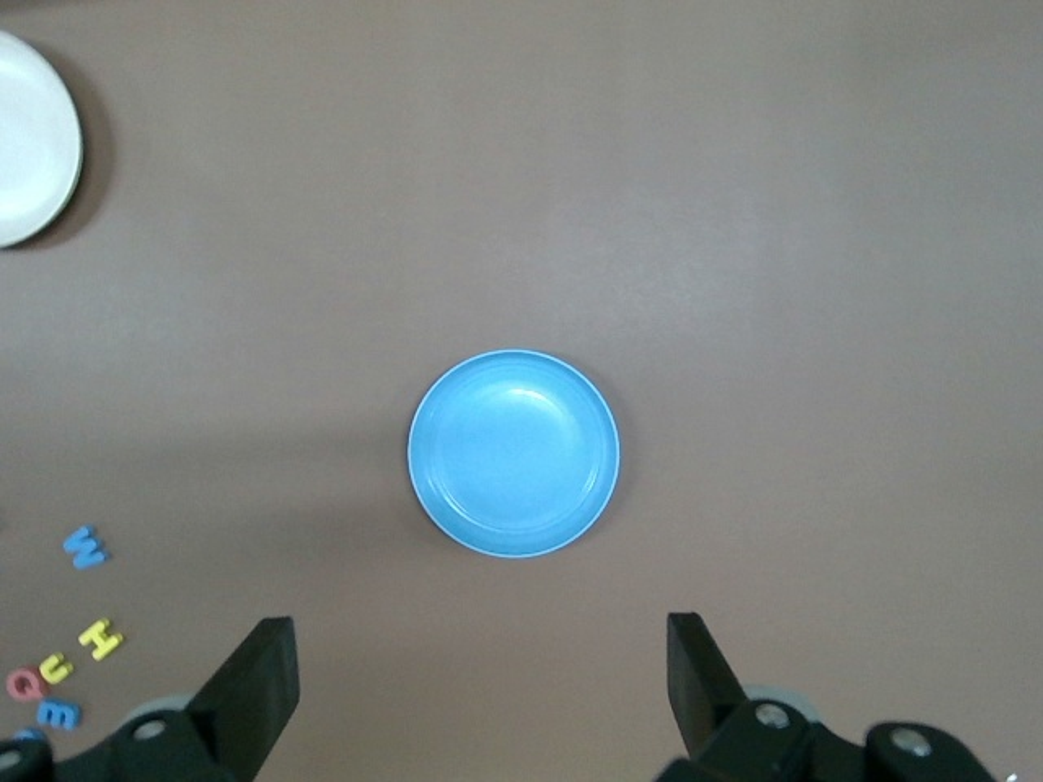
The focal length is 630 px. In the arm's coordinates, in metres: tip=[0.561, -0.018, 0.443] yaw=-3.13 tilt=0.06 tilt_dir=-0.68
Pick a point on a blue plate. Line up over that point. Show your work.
Blue plate: at (512, 435)
Where the gripper would land: (531, 420)
Gap right in the picture ~ -0.018 m
Gap up in the picture ~ -0.014 m
Picture right, in the arm's axes = (cos(yaw), sin(yaw)) = (cos(-3.13), sin(-3.13)) = (-1.000, -0.012)
Picture up, in the arm's axes = (-sin(yaw), cos(yaw)) = (0.012, -1.000)
Move = gap right * picture right + gap up * picture up = -0.018 * (-1.000, -0.012) + (-0.014) * (0.012, -1.000) = (0.018, 0.014) m
New position = tip + move = (0.561, -0.018) + (0.018, 0.014) = (0.579, -0.004) m
Distance to move = sqrt(0.018**2 + 0.014**2) = 0.023 m
Already lined up (within 0.02 m)? 0.023 >= 0.02, so no
